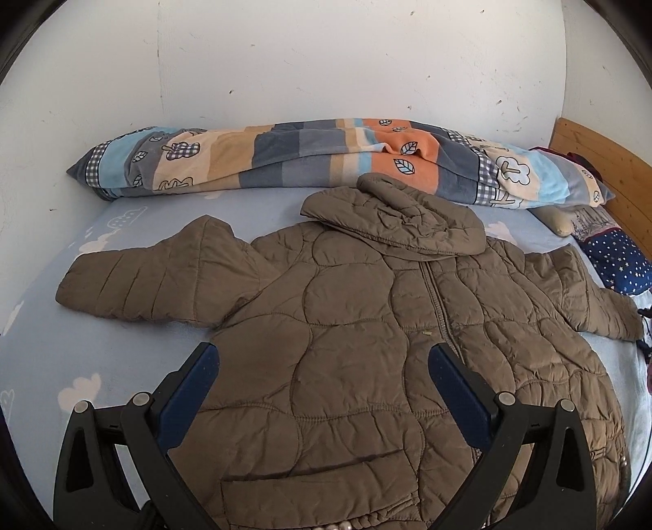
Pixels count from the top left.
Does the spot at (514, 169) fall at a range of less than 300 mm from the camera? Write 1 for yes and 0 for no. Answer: 0
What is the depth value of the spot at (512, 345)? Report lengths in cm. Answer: ~21.4 cm.
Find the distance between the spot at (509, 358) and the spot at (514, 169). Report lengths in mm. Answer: ~554 mm.
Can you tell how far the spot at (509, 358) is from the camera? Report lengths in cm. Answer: ~20.3 cm.
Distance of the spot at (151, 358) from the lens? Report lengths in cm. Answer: ~23.5 cm.
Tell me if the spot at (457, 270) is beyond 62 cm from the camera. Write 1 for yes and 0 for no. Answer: 0
